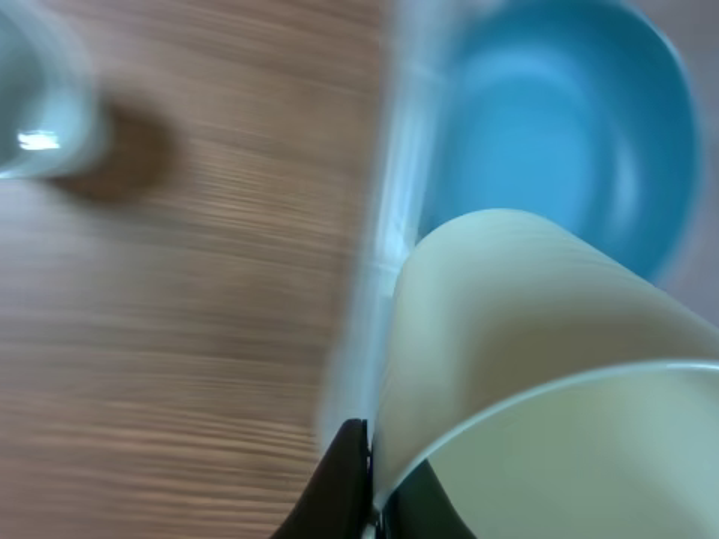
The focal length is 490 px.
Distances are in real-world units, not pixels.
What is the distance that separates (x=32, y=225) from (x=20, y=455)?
135 mm

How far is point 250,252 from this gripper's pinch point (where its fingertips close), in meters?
0.235

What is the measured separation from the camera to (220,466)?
0.317 m

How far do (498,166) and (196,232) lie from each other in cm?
20.7

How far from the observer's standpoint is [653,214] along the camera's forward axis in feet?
1.058

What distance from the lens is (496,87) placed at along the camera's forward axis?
33.2 centimetres

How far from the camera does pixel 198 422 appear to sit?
0.312 m

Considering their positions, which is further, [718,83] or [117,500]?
[718,83]

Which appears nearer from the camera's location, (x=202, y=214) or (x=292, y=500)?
(x=202, y=214)

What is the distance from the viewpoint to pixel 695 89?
15.27 inches

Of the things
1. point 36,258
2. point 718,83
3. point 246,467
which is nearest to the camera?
point 36,258

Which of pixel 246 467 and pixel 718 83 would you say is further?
pixel 718 83

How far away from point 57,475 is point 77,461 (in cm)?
1.3

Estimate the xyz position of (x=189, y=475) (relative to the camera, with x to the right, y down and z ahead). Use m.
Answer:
(-0.108, 0.131, 0.313)

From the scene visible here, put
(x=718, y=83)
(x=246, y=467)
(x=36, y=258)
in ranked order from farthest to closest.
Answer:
(x=718, y=83) > (x=246, y=467) > (x=36, y=258)

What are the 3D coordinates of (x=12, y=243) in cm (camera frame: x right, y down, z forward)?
(-19.8, -1.5, 28.3)

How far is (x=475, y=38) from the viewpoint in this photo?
329 mm

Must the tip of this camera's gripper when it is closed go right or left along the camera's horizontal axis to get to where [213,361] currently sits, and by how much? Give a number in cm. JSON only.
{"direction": "left", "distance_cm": 9.5}

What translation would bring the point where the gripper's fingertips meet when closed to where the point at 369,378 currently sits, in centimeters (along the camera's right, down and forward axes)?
(0.4, 4.1, 24.1)

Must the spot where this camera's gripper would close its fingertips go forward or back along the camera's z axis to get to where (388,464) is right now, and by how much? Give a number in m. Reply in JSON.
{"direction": "back", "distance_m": 0.022}

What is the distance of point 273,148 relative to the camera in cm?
31.4

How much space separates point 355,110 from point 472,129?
82mm

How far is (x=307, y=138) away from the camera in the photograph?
0.318 m

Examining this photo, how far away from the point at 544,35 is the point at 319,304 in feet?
0.756

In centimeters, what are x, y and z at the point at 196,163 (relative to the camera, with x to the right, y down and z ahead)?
(-10.0, -6.5, 30.4)

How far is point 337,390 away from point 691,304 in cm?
30.8

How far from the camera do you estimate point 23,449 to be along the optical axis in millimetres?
290
